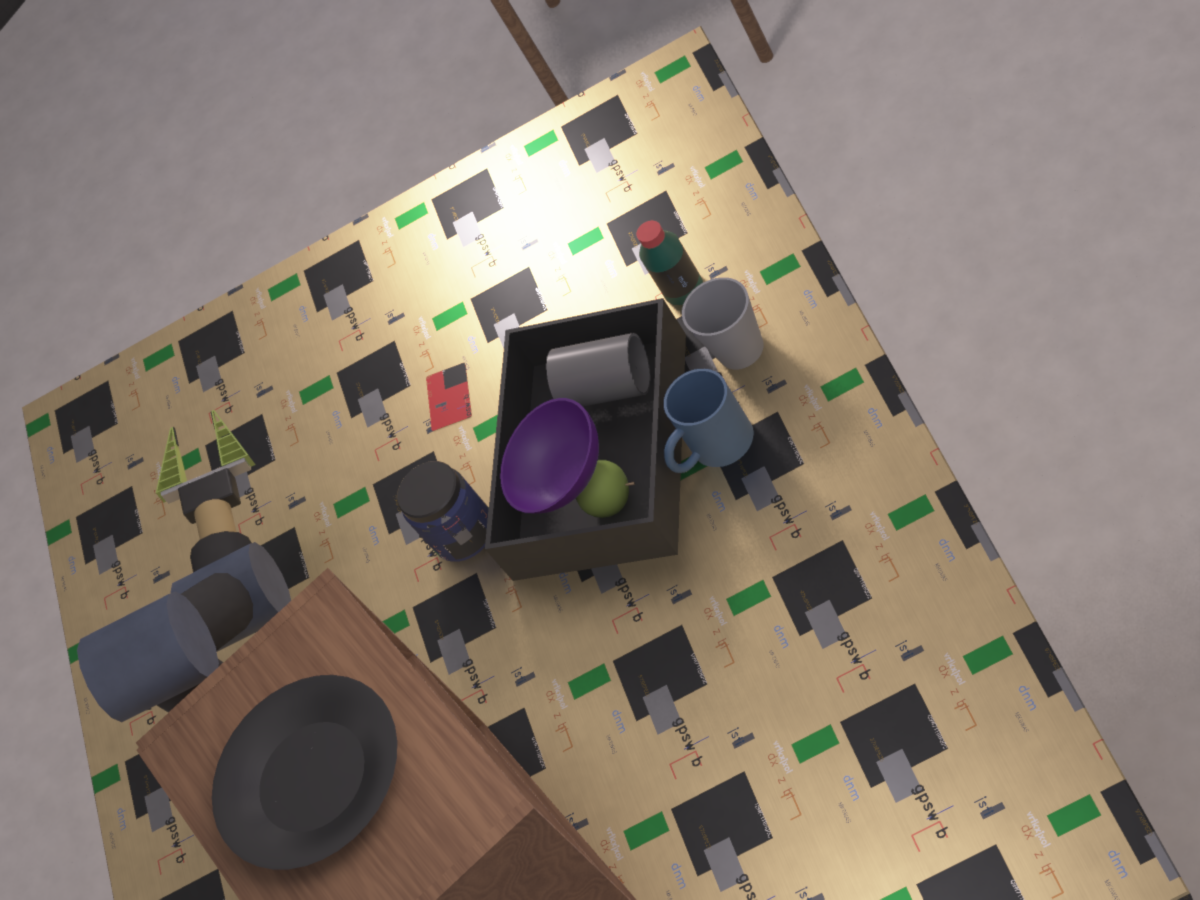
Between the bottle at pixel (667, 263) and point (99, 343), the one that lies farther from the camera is point (99, 343).
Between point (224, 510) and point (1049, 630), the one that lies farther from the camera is point (1049, 630).
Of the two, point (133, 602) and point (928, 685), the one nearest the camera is point (928, 685).
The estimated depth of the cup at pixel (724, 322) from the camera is 2.46 meters.
